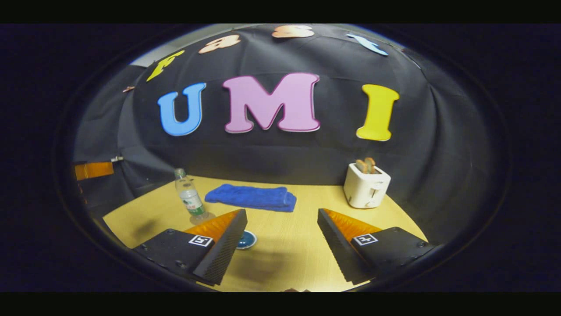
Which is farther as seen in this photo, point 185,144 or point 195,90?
point 185,144

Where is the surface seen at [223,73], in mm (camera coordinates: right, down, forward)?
(-255, -439, 466)

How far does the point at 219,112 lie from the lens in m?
0.526

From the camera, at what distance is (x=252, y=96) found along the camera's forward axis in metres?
0.497

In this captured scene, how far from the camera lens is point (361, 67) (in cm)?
38.9

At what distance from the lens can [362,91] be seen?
1.426ft

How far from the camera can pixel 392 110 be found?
1.419 feet

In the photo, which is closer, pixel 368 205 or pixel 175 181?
pixel 175 181

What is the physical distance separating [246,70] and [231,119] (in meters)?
0.255

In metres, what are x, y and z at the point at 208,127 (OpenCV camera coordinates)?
(-0.326, -0.171, 0.553)

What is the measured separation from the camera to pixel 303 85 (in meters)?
0.467

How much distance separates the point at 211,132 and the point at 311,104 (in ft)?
1.470

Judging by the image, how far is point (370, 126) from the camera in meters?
0.487

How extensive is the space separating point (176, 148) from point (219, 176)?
30.8 cm

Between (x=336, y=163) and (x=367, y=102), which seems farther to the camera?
(x=336, y=163)

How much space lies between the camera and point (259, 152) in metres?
0.596

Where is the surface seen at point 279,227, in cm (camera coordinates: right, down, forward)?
(-0.6, 23.3, 39.3)

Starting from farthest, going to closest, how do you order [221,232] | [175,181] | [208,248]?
1. [175,181]
2. [221,232]
3. [208,248]

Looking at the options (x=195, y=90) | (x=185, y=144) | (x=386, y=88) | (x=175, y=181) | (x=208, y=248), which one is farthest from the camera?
(x=185, y=144)

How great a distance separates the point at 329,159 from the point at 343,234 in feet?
1.746

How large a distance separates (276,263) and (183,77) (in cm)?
93.8

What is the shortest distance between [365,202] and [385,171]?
279 millimetres

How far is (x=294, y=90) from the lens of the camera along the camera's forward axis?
0.477 meters
